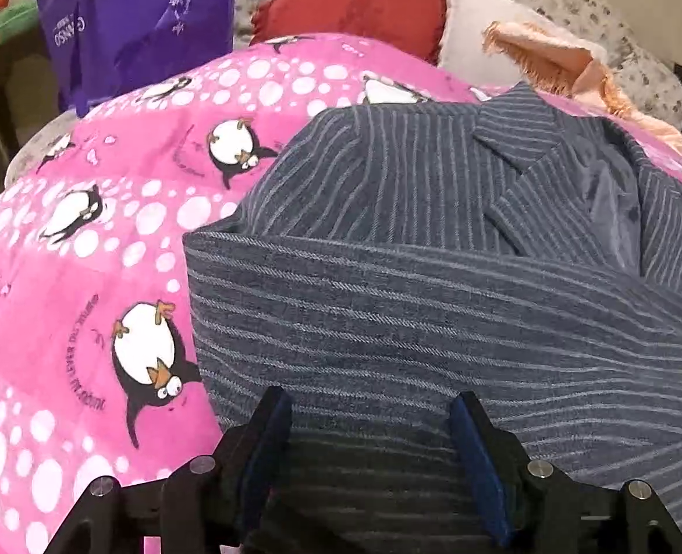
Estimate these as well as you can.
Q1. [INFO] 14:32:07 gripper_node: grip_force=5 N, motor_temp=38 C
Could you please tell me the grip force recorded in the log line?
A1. 5 N

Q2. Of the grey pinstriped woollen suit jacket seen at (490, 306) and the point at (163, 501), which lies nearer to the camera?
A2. The point at (163, 501).

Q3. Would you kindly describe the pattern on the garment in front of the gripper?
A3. It has thin, light stripes on a dark grey background.

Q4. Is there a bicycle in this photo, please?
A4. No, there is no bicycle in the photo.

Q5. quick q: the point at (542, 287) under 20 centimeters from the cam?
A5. Yes.

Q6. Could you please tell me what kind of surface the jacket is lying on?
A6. It is lying on a bright pink printed cloth that looks like bedding.

